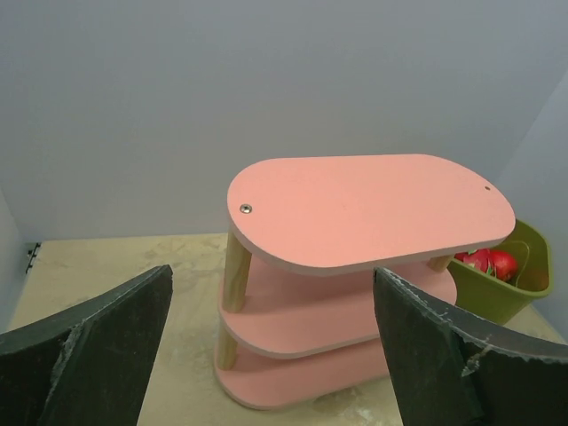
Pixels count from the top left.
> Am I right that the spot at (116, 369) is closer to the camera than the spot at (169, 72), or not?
yes
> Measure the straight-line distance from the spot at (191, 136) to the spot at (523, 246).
~804 millimeters
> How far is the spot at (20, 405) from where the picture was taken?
~62 millimeters
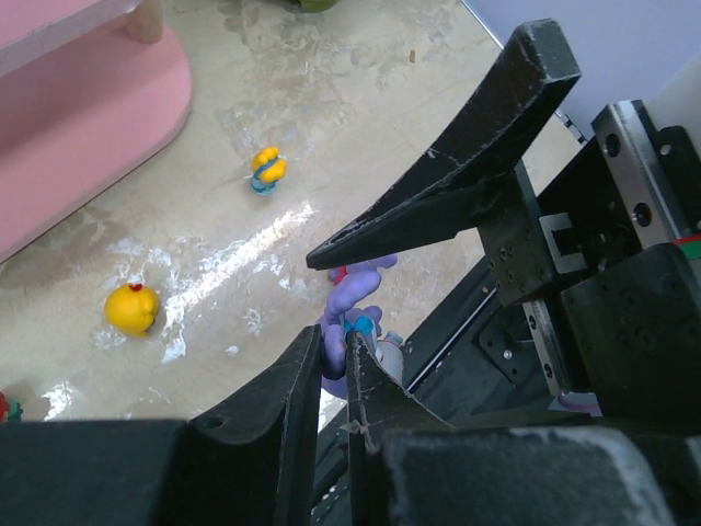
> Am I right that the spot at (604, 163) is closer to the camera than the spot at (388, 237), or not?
yes
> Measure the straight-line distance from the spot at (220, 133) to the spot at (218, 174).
~45 millimeters
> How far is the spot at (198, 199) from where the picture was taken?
~399 millimeters
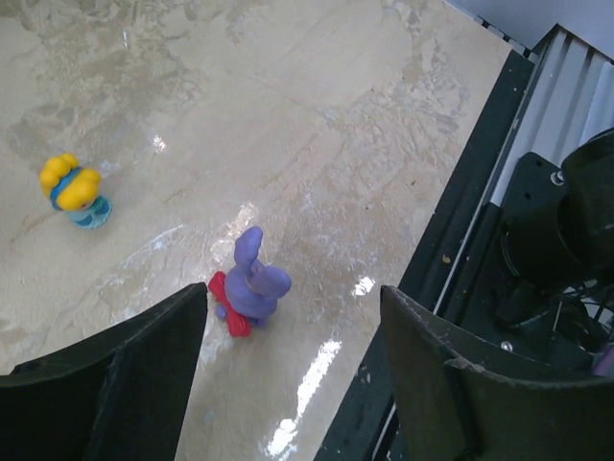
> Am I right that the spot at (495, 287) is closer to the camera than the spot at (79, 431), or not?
no
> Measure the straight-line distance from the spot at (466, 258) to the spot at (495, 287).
~30 millimeters
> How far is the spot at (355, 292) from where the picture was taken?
~276 millimeters
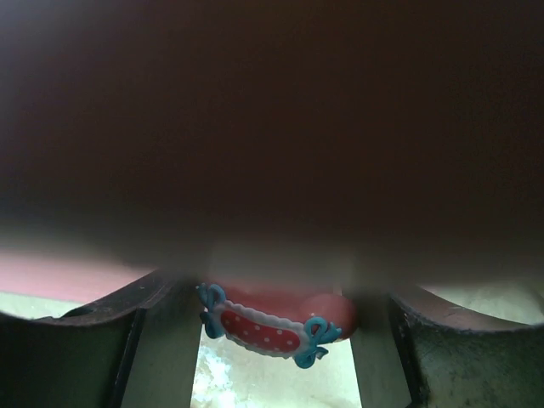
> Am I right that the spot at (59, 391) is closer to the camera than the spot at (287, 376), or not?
yes
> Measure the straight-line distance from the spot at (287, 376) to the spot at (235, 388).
~51 millimeters
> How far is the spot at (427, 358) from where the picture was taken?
~50 millimeters
